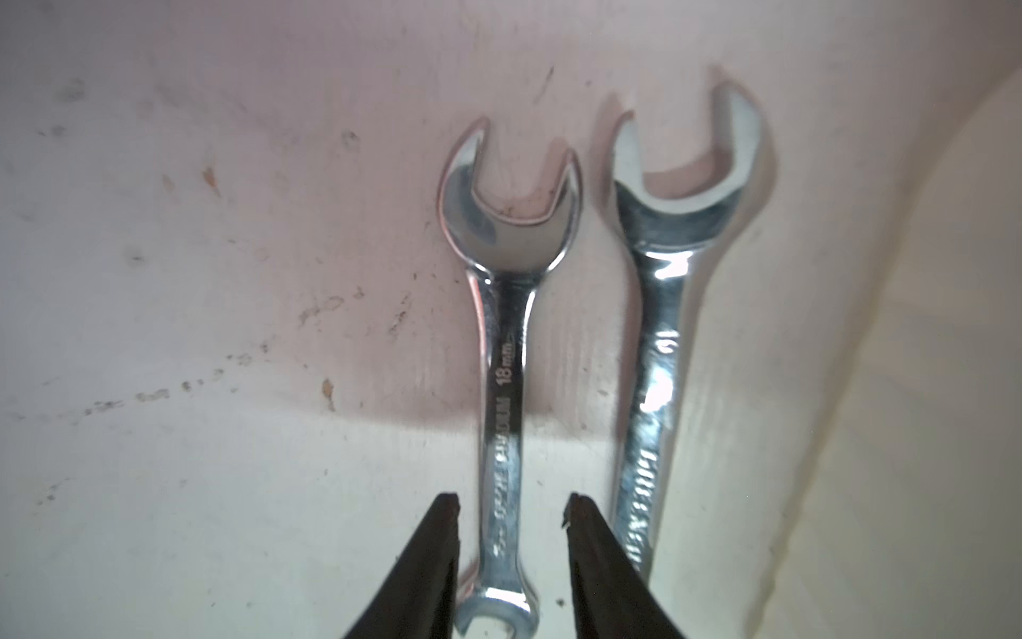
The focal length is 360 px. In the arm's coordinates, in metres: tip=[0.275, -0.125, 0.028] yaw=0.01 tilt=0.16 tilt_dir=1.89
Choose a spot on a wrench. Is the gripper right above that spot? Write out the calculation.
Wrench: at (509, 251)
Spot straight below the gripper: (514, 457)
Error right in the image: about -0.001 m
Error up in the image: about 0.063 m
Image right, in the arm's axes = (cos(yaw), sin(yaw)) = (cos(0.01), sin(0.01)) = (1.000, 0.010)
Image up, in the arm's axes = (-sin(yaw), cos(yaw)) = (-0.010, 1.000)
Move = error right * image right + error up * image up = -0.001 * (1.000, 0.010) + 0.063 * (-0.010, 1.000) = (-0.002, 0.063) m
Goal = tip + move = (0.275, -0.125) + (-0.002, 0.063) = (0.273, -0.062) m
Distance to move = sqrt((-0.002)^2 + 0.063^2) = 0.063 m
Lined up (within 0.02 m)? 0.063 >= 0.02, so no
